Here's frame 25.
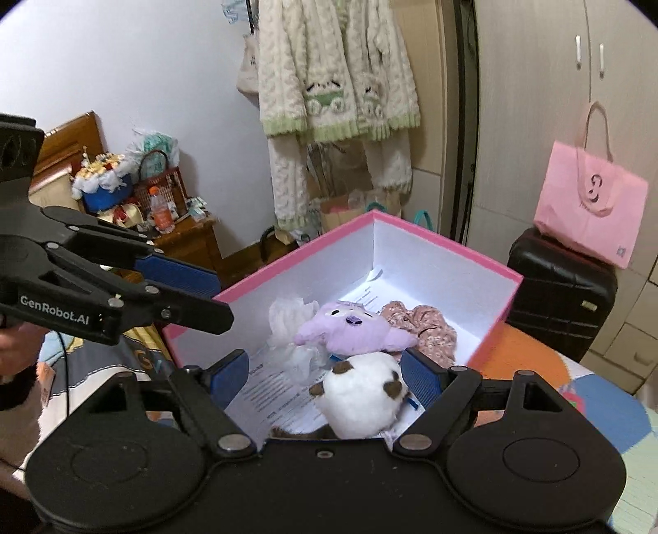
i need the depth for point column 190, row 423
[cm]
Close to 6.7 centimeters.

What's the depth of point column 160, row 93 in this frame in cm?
Somewhere near 97.5 centimeters.

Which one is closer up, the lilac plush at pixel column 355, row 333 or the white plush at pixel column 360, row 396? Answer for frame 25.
It looks like the white plush is nearer.

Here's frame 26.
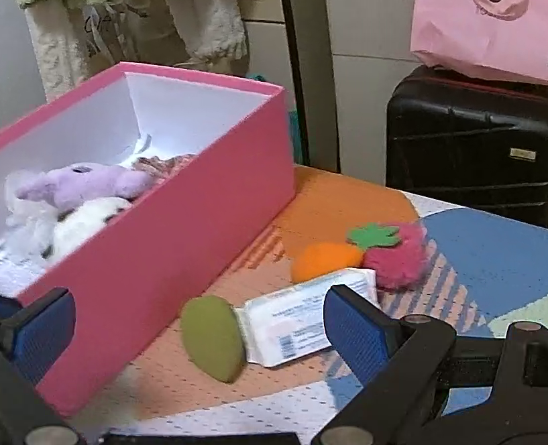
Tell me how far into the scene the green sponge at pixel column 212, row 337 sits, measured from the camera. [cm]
Maybe 31.3 centimeters.

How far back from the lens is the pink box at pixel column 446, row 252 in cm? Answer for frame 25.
Depth: 32.3 centimeters.

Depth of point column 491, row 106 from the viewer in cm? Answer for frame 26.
Roughly 82.5 centimeters.

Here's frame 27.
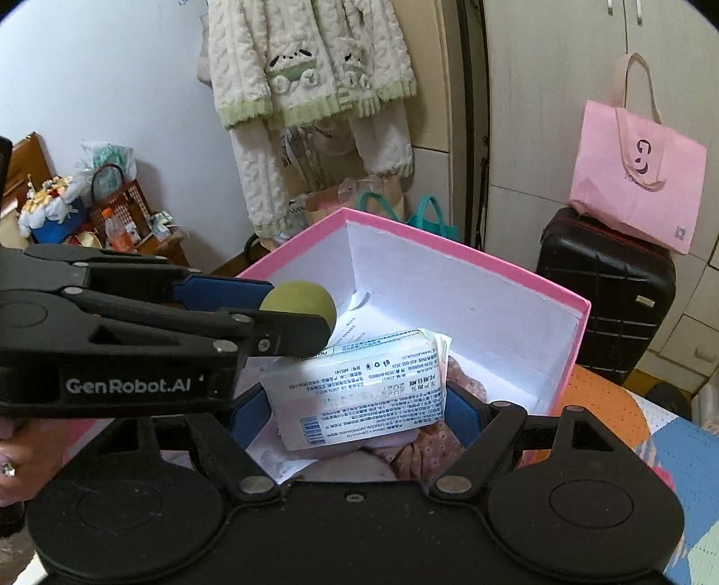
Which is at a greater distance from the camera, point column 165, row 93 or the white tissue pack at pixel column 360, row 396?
My answer is point column 165, row 93.

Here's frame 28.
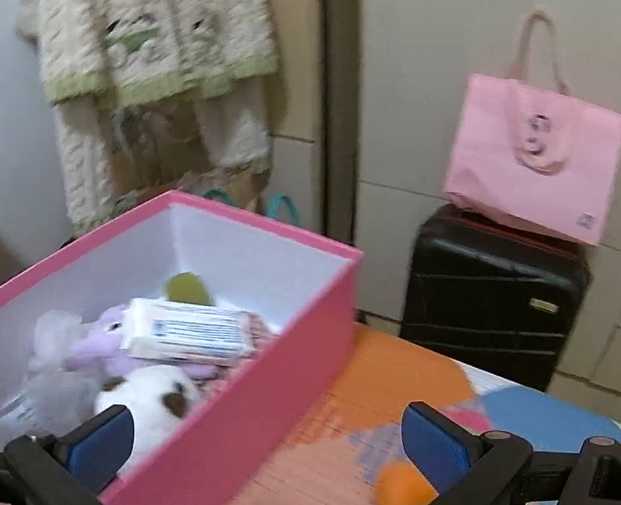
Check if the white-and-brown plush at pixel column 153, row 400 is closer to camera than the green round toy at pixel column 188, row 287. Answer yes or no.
Yes

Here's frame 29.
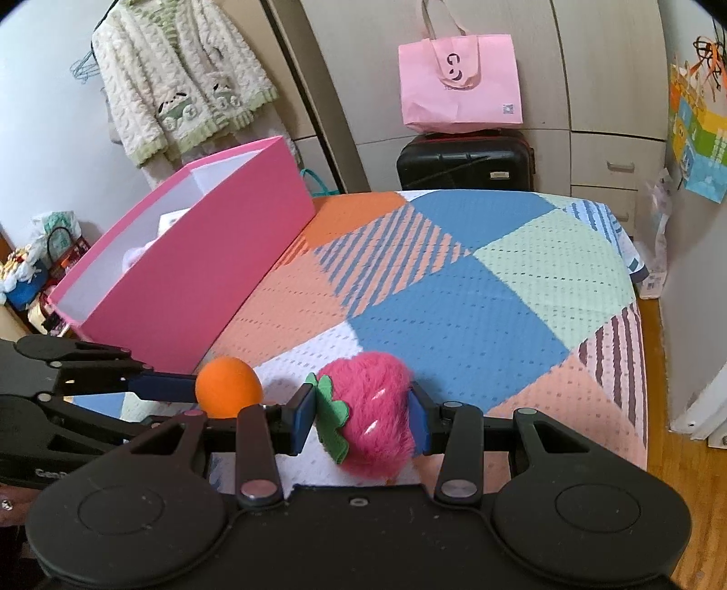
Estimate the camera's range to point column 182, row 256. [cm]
25.5 centimeters.

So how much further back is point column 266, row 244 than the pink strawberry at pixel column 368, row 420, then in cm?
21.3 centimeters farther.

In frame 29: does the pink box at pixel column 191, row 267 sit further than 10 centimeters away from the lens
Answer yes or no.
Yes

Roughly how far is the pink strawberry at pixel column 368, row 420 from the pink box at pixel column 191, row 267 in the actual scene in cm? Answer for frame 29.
roughly 21.7 centimeters

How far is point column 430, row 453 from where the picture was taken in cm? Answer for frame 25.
About 5.1 centimeters.

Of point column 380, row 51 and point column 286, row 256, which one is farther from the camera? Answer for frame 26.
My answer is point column 380, row 51.

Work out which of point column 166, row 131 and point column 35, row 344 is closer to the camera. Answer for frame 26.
Point column 35, row 344.

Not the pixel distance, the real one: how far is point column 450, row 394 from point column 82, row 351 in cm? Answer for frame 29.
I'd say 23.6 centimeters.

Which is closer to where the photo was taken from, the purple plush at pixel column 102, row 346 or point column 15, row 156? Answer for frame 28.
the purple plush at pixel column 102, row 346

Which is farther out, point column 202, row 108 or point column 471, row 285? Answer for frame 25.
Point column 202, row 108, I'd say.

